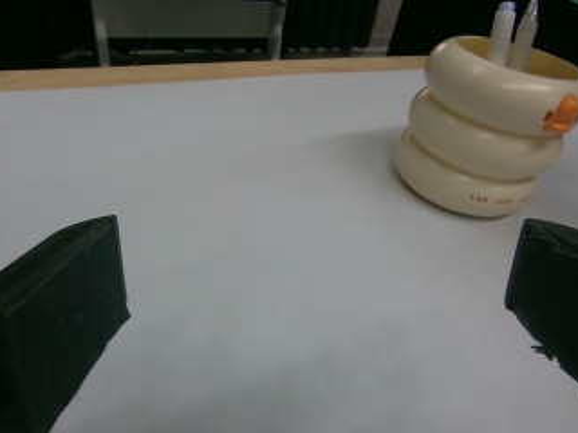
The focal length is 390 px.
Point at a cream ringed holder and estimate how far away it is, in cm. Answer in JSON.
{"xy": [492, 127], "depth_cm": 23.3}
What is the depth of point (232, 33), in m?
1.733
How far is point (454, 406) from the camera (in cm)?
16.9
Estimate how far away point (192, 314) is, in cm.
18.6
